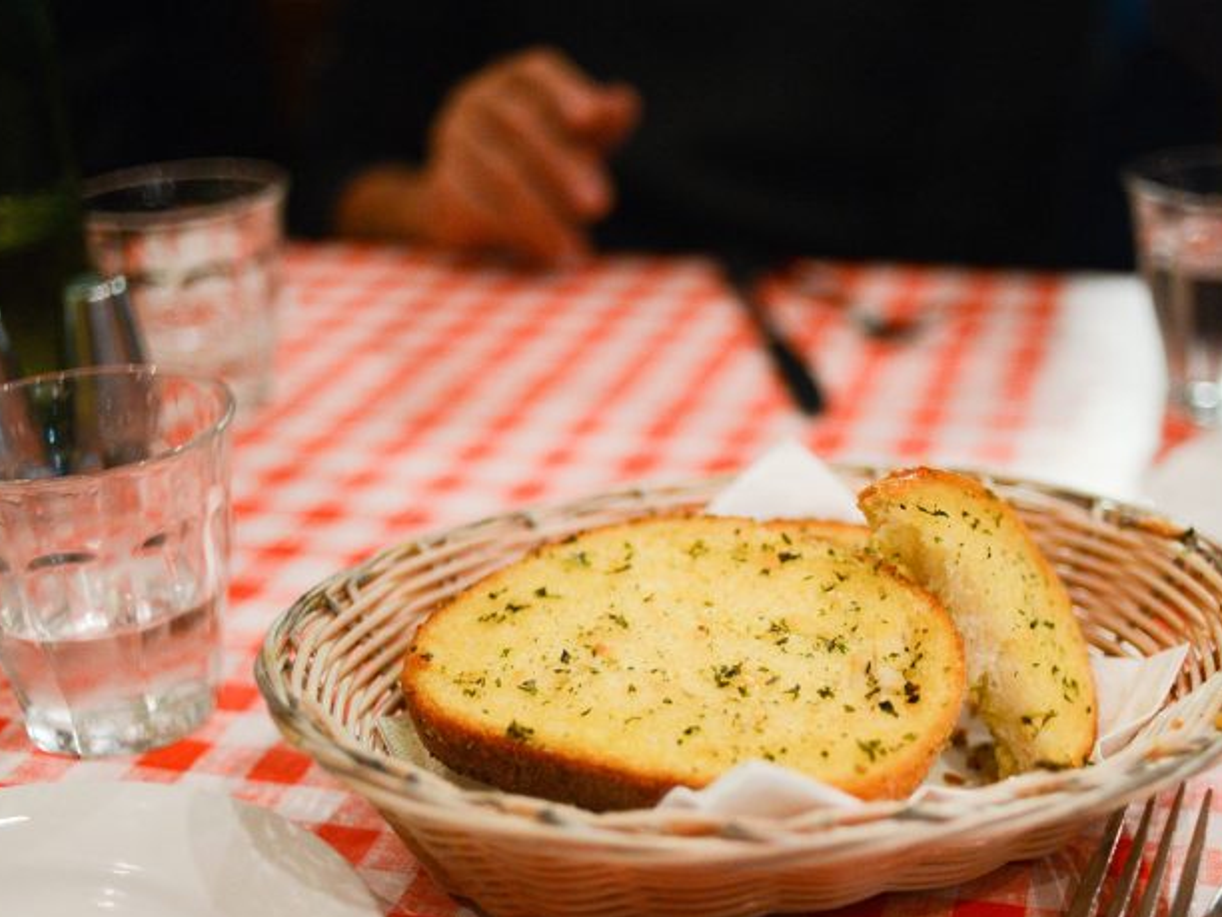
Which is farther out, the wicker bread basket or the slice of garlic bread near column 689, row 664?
the slice of garlic bread
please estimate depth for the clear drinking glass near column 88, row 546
21.5 inches
